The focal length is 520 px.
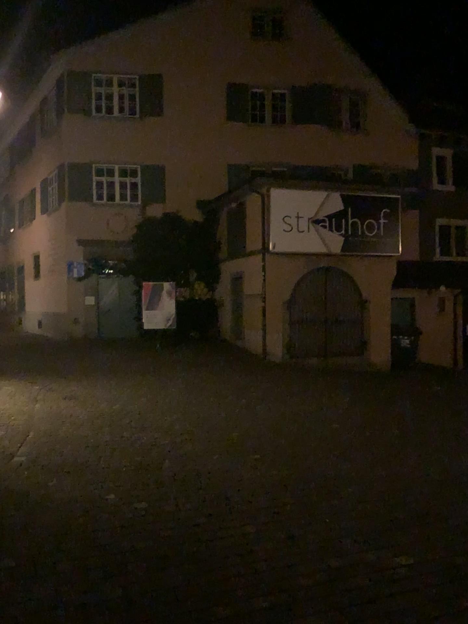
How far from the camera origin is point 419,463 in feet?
15.8

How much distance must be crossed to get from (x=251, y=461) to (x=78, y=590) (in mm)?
2376

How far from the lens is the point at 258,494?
394cm

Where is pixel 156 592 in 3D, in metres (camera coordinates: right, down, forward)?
(-0.38, 1.42, 2.57)

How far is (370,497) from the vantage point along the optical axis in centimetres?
398

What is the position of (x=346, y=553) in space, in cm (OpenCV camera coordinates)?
(67, 147, 308)

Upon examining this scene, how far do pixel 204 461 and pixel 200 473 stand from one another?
33 centimetres

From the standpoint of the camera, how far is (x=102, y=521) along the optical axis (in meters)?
3.34

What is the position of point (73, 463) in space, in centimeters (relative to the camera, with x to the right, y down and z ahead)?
(-135, 133, 438)

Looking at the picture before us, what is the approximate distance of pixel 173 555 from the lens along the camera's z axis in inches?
116

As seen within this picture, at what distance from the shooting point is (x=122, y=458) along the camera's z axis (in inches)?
180

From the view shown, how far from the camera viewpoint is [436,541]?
10.9ft

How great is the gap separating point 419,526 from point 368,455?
1.48 meters

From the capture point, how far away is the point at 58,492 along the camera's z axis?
3.77 meters

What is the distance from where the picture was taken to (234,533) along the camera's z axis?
3.27 m
